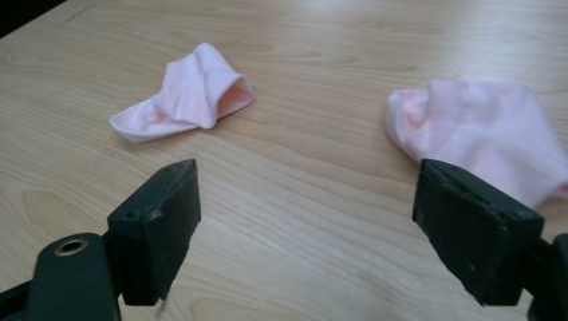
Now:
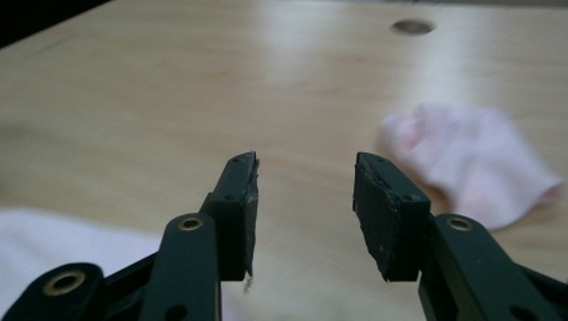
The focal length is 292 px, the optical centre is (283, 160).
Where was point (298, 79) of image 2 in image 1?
[308, 48]
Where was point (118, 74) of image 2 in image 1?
[135, 42]
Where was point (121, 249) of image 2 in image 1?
hidden
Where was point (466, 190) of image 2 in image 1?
hidden
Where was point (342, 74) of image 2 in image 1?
[356, 42]
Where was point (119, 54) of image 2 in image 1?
[138, 20]
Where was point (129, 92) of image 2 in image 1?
[143, 63]
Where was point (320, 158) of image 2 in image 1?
[317, 138]
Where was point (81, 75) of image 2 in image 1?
[102, 44]
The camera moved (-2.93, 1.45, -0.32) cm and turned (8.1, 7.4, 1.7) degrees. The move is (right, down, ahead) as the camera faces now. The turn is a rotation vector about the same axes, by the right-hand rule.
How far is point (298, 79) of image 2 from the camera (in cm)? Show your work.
Match in image 1: (308, 48)
Lens distortion: small
With the camera's turn undone = (308, 48) rotated by (-8.1, -7.4, -1.7) degrees = (267, 93)
Parallax in x = 267 - 298 = -31 px
Pixels from centre = 267 - 283 = -16 px
Depth = (focal length * move right - pixels from centre * move ahead) / parallax = (292 * (-2.93) - (-16) * (-0.32)) / (-31) = (-855.56 - 5.12) / (-31) = -860.68 / (-31) = 27.8 cm
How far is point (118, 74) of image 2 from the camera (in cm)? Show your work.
Match in image 1: (135, 42)
Lens distortion: small
With the camera's turn undone = (135, 42) rotated by (-8.1, -7.4, -1.7) degrees = (89, 86)
Parallax in x = 89 - 118 = -29 px
Pixels from centre = 89 - 283 = -194 px
Depth = (focal length * move right - pixels from centre * move ahead) / parallax = (292 * (-2.93) - (-194) * (-0.32)) / (-29) = (-855.56 - 62.08) / (-29) = -917.64 / (-29) = 31.6 cm
